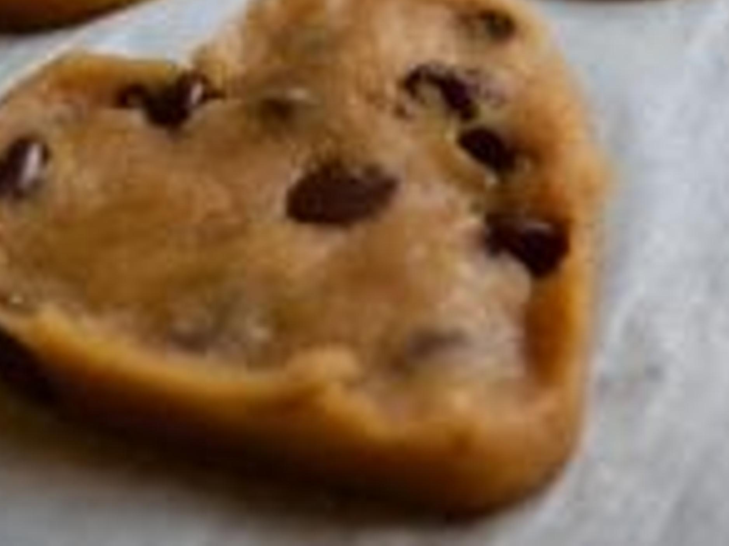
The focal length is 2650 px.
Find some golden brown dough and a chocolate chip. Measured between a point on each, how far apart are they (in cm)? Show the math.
Golden brown dough: pixel (304, 241), depth ≈ 22.8 cm
Chocolate chip: pixel (340, 195), depth ≈ 23.2 cm
Gap in the image plane ≈ 0.5 cm
Depth gap = 23.2 - 22.8 = 0.4 cm
Total distance = √(gap in the image plane² + depth gap²) = √(0.5² + 0.4²) = 0.6 cm
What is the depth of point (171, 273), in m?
0.23
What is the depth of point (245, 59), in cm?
25.6
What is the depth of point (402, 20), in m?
0.26
